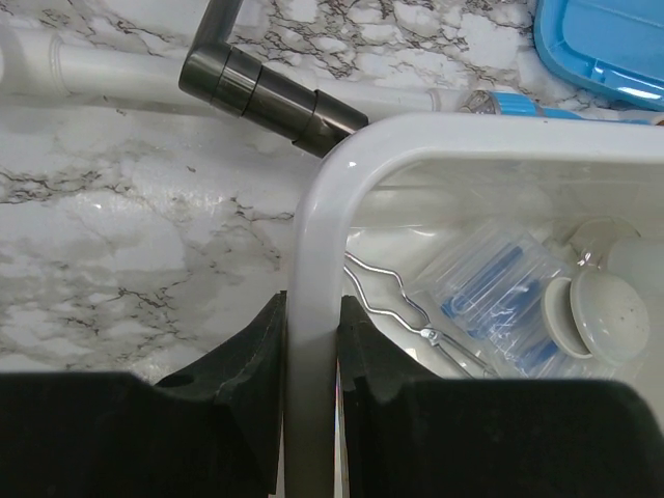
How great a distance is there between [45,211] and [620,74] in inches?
18.29

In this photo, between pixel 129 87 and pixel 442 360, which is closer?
pixel 129 87

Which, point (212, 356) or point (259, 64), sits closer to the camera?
point (212, 356)

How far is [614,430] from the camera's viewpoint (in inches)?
1.21

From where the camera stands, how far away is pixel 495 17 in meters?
0.331

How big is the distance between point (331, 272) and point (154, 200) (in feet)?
0.633

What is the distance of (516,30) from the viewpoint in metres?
0.337

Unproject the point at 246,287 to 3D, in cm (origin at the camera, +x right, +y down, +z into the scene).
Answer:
(-6.0, 2.3, 27.7)

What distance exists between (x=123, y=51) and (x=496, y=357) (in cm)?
30.5

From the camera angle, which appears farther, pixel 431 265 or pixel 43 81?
pixel 431 265

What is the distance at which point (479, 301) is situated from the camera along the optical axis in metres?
0.264

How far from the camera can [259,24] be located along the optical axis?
27.8 centimetres

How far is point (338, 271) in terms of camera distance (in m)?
0.111

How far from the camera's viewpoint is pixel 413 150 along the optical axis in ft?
0.383

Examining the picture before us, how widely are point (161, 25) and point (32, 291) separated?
0.185 meters

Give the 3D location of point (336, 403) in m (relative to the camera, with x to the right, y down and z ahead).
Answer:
(0.001, 0.042, 0.113)

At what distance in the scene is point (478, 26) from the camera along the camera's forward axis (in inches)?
12.88

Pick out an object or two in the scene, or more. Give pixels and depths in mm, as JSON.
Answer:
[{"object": "dark rod", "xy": [272, 95], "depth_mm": 178}, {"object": "tub", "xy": [311, 228], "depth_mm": 110}]
